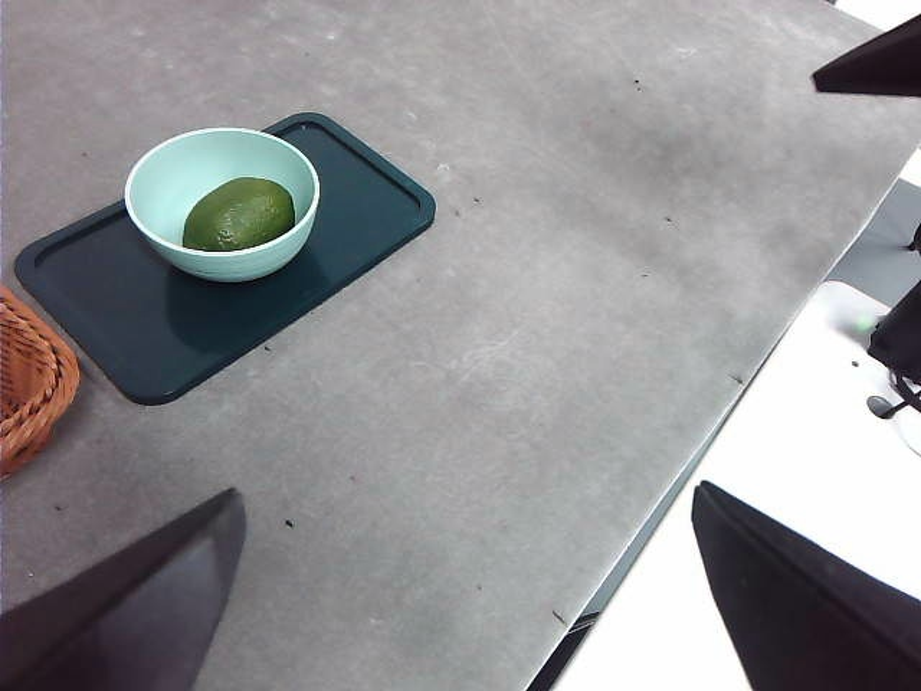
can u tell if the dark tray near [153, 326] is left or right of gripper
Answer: Left.
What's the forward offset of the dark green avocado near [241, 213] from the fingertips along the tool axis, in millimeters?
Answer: 331 millimeters or so.
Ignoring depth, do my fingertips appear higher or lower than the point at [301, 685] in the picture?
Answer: The fingertips are higher in the picture.
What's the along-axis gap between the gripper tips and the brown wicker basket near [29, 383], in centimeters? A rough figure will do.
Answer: The brown wicker basket near [29, 383]: 23 centimeters.
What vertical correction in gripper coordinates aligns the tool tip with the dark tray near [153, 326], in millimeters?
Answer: For the arm to point straight at the dark tray near [153, 326], its up/down shift in the gripper frame is 68 millimeters down.
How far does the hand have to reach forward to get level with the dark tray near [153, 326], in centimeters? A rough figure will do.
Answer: Still 31 centimeters.
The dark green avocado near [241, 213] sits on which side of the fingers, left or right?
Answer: Easy: left.
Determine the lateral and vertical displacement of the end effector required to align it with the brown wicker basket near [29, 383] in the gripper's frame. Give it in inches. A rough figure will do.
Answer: Aligning the claw with the brown wicker basket near [29, 383] in gripper coordinates takes 10 inches to the left and 3 inches down.
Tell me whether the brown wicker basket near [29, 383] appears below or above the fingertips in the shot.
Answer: The brown wicker basket near [29, 383] appears above the fingertips in the shot.
